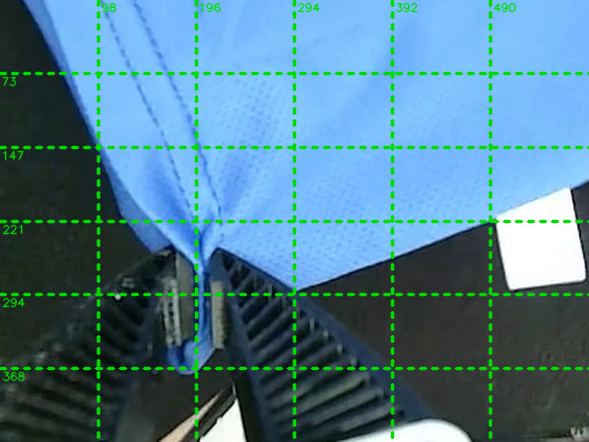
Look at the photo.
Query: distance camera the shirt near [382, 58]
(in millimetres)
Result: 183 mm
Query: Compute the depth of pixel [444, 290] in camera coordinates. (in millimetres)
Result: 288 mm
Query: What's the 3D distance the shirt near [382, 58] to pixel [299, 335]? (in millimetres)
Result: 105 mm
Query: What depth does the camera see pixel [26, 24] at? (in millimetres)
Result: 190 mm
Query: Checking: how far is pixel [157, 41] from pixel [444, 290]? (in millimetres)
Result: 177 mm
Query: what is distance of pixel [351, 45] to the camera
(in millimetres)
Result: 181 mm
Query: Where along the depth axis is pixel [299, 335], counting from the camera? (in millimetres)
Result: 104 mm
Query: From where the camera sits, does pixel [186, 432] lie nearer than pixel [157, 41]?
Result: No
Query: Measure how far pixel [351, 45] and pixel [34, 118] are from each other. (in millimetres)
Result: 108 mm
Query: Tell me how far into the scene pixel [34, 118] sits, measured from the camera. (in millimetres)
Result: 208 mm
